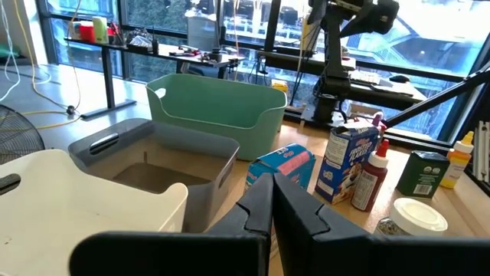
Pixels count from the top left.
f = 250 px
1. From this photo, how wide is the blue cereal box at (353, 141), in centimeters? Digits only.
6.2
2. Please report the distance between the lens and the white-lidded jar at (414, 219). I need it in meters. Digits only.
0.221
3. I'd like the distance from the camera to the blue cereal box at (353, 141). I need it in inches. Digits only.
14.3
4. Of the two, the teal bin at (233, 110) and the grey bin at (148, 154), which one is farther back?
teal bin
